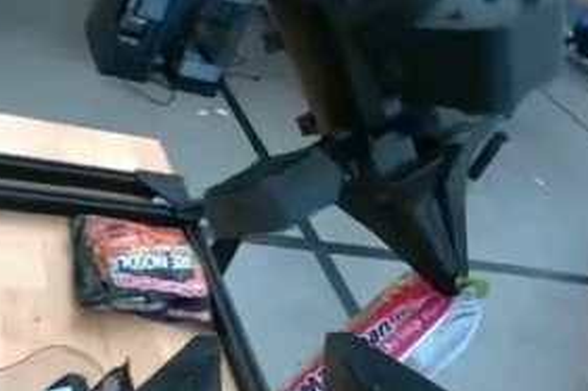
Question: which way would the dark brown Maruchan noodle packet located at (139, 264) have to go, left or right, to be in the middle of the frame horizontally?
Answer: right

Question: Would a 5 cm gap between the fingers be too small for the dark brown Maruchan noodle packet located at (139, 264)? Return a boolean.
Answer: True

